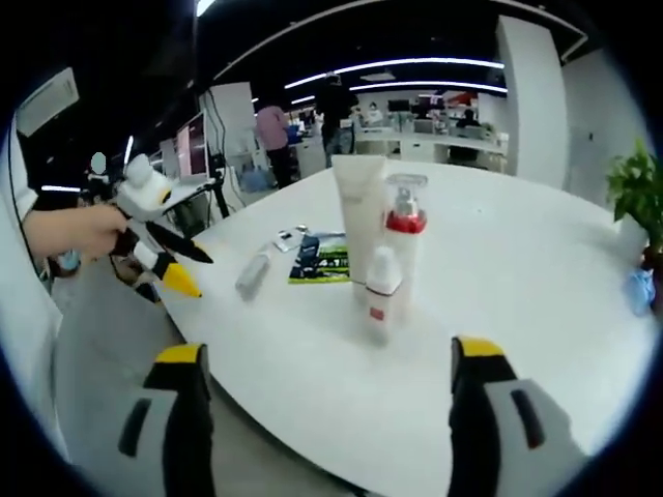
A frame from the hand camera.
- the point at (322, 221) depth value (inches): 20.4
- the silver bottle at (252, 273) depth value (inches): 13.1
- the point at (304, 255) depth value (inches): 15.6
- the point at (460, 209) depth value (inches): 18.8
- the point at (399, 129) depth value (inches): 177.0
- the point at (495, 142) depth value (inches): 125.3
